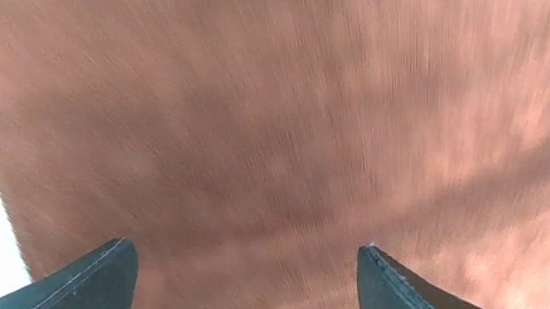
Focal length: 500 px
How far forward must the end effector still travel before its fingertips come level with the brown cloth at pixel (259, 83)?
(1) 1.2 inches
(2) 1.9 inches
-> (2)
